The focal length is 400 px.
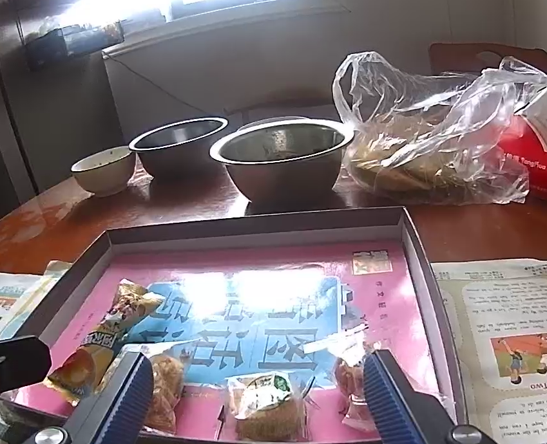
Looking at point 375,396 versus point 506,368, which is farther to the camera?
point 506,368

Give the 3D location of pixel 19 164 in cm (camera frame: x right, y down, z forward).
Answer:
(-68.6, -17.0, 90.8)

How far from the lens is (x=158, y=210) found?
51.6 cm

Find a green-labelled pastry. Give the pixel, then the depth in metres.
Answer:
(269, 400), 0.185 metres

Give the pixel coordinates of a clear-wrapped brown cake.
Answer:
[163, 387]

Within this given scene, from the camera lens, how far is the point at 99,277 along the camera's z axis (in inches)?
14.08

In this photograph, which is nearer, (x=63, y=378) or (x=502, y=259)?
(x=63, y=378)

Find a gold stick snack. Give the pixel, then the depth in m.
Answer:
[102,333], 0.246 m

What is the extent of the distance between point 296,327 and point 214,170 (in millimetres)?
407

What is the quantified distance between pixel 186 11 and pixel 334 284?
1.367 meters

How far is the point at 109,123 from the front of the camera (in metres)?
1.356

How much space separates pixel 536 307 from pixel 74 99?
132.5cm

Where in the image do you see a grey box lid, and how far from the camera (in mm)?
(427, 281), 258 mm

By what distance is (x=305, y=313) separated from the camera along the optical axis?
0.921 ft

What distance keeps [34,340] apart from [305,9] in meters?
1.350

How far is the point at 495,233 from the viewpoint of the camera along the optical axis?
0.352 m

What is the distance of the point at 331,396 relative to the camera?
211 millimetres

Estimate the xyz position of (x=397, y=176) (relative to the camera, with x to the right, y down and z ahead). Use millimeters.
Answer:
(139, -52, 428)

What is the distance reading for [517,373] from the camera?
20.6cm

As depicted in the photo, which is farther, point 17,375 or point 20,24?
point 20,24

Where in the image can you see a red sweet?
[350,374]

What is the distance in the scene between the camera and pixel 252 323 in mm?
279
